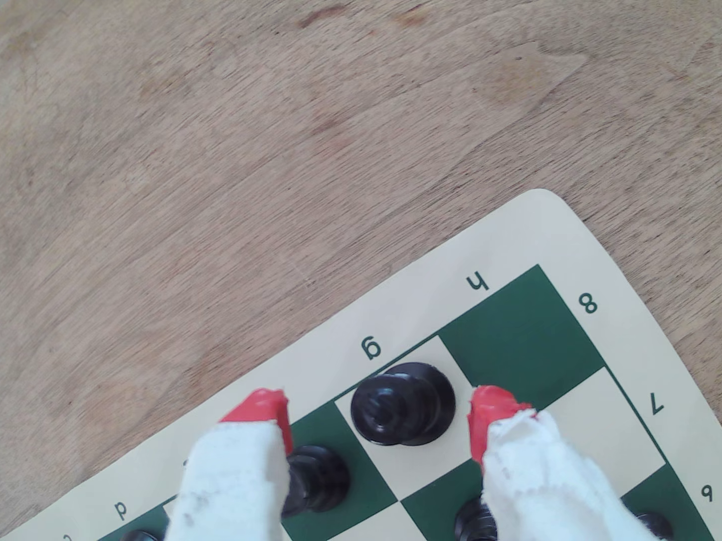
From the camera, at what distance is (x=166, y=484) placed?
19.0cm

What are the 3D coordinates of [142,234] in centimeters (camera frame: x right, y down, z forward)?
(-8.1, -1.3, 21.4)

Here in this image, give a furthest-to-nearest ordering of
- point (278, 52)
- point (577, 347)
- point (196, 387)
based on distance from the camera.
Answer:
point (278, 52)
point (196, 387)
point (577, 347)

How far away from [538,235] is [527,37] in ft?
0.246

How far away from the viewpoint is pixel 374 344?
0.187 meters

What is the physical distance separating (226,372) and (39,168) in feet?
0.441

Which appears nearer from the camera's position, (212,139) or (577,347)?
(577,347)

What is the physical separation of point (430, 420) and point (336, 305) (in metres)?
0.048

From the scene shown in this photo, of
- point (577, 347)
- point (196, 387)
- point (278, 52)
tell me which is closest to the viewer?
point (577, 347)

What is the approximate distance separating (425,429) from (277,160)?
0.103 metres

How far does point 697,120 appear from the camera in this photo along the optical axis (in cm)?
18.2

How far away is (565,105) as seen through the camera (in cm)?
19.2

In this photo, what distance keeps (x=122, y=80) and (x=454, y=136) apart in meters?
0.144

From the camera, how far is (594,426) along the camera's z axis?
16.8 cm

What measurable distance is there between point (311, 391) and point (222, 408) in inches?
1.22

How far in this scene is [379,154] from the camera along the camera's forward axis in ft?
0.660

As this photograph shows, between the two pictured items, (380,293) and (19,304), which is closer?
(380,293)

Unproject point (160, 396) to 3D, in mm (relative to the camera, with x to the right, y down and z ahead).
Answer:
(-70, 43, 199)

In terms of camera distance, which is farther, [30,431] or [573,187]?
[30,431]

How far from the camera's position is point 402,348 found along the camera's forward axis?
0.605 ft

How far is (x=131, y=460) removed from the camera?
19.5 cm

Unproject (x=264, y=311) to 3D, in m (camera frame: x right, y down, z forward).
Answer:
(-0.031, 0.013, 0.197)

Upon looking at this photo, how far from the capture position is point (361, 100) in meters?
0.207
